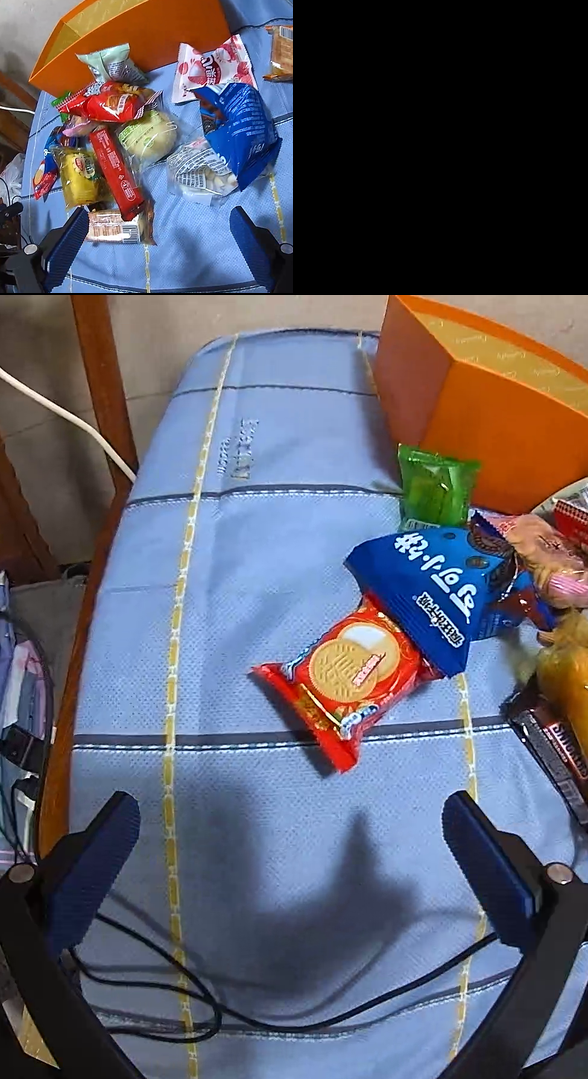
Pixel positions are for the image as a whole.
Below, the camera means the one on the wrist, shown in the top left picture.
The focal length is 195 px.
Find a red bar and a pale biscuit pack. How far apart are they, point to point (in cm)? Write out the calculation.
Red bar: at (114, 171), depth ~ 21.9 cm
Pale biscuit pack: at (112, 228), depth ~ 20.6 cm
Gap in the image plane ~ 6.5 cm
Depth gap = 21.9 - 20.6 = 1.3 cm
Straight-line distance = sqrt(gap in the image plane**2 + depth gap**2) = sqrt(6.5**2 + 1.3**2) = 6.6 cm
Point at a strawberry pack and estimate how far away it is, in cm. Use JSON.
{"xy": [213, 70], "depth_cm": 21.7}
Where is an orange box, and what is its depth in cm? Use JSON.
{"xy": [146, 20], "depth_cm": 19.6}
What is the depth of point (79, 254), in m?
0.256
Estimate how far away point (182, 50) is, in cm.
23.4
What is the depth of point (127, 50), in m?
0.215
